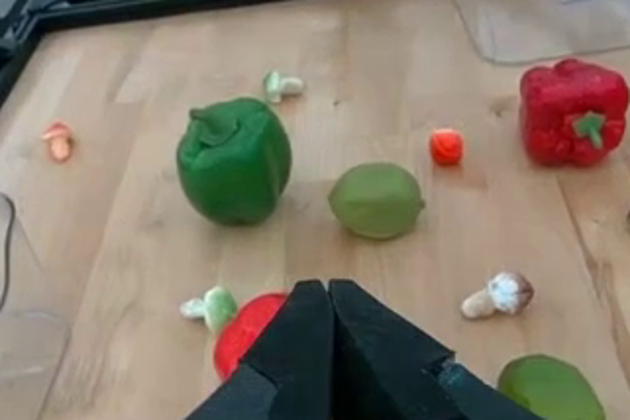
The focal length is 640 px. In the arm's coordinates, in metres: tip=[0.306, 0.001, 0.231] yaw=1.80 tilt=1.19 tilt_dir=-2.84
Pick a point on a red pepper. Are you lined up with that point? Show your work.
Red pepper: pixel (574, 95)
Spot straight below the gripper: below the image
Gap right in the image ≈ 0.164 m
Gap up in the image ≈ 0.294 m
Image right, in the arm's axes = (cos(yaw), sin(yaw)) = (cos(1.80), sin(1.80)) = (-0.227, 0.974)
Image up, in the arm's axes = (-sin(yaw), cos(yaw)) = (-0.974, -0.227)
Move = gap right × image right + gap up × image up = 0.164 × (-0.227, 0.974) + 0.294 × (-0.974, -0.227) = (-0.324, 0.093) m
Goal = tip + move = (0.306, 0.001) + (-0.324, 0.093) = (-0.018, 0.094) m
Distance to move = √((-0.324)² + 0.093²) = 0.337 m
Lined up (within 0.02 m)? 0.337 ≥ 0.02, so no
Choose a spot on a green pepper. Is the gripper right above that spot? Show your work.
Green pepper: pixel (234, 157)
Spot straight below the gripper: below the image
Gap right in the image ≈ -0.062 m
Gap up in the image ≈ 0.263 m
Image right, in the arm's axes = (cos(yaw), sin(yaw)) = (cos(1.80), sin(1.80)) = (-0.227, 0.974)
Image up, in the arm's axes = (-sin(yaw), cos(yaw)) = (-0.974, -0.227)
Move = gap right × image right + gap up × image up = -0.062 × (-0.227, 0.974) + 0.263 × (-0.974, -0.227) = (-0.242, -0.120) m
Goal = tip + move = (0.306, 0.001) + (-0.242, -0.120) = (0.064, -0.119) m
Distance to move = √((-0.242)² + (-0.120)²) = 0.270 m
Lined up (within 0.02 m)? 0.270 ≥ 0.02, so no
